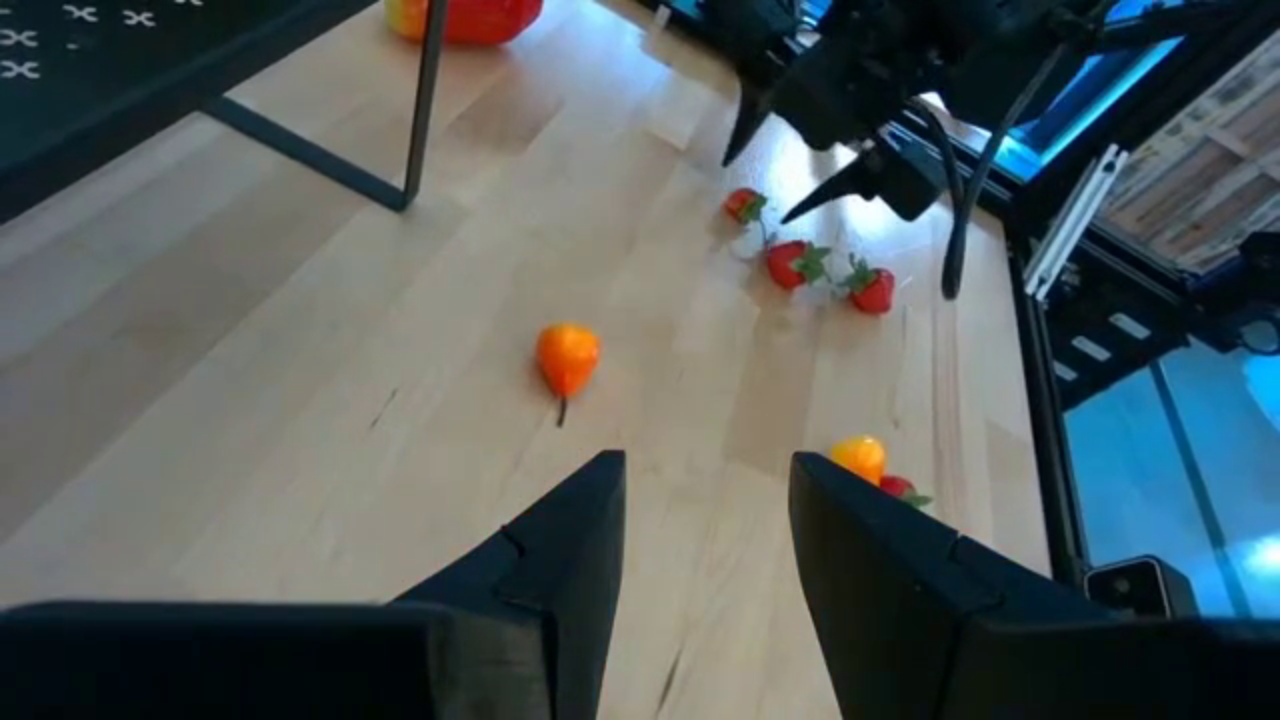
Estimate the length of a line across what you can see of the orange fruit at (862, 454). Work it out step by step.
Real size ≈ 2.8 cm
Endpoints: (839, 443), (885, 466)
Size in pixels = √((885 - 839)² + (466 - 443)²) = 51 px
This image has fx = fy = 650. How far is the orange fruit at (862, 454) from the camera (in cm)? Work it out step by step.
Distance = focal length × real size / size in pixels = 650 × 2.8 / 51 = 35.7 cm
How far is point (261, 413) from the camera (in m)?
0.27
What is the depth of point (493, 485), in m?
0.29
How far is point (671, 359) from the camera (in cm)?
37.8
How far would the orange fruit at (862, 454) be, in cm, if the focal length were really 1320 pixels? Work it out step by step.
Distance = focal length × real size / size in pixels = 1320 × 2.8 / 51 = 72.5 cm
